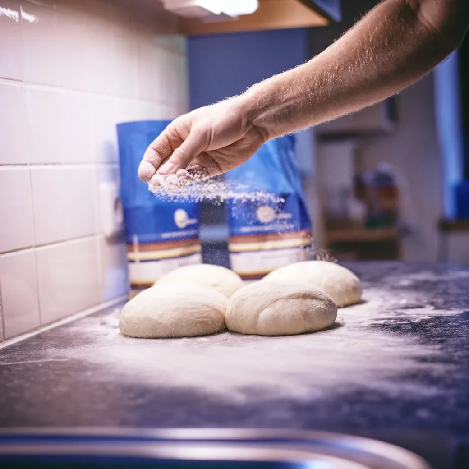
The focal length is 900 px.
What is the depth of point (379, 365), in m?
1.027
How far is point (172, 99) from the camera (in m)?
1.743
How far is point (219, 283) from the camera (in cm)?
134.0
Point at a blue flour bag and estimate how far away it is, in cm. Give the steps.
Position in the image: (153, 214)
Opposite edges: (132, 121), (166, 272)
Size in the image = √((166 − 132)² + (272 − 121)²) = 155 px
True size ≈ 24.4 cm
Depth = focal length × true size ÷ size in the image = 900 × 24.4 ÷ 155 = 141.7 cm
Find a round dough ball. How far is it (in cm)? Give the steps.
Position in the image: (279, 309)
Opposite edges: (226, 310), (336, 308)
Size in the image = √((336 − 226)² + (310 − 308)²) = 110 px
True size ≈ 14.3 cm
Depth = focal length × true size ÷ size in the image = 900 × 14.3 ÷ 110 = 117.0 cm
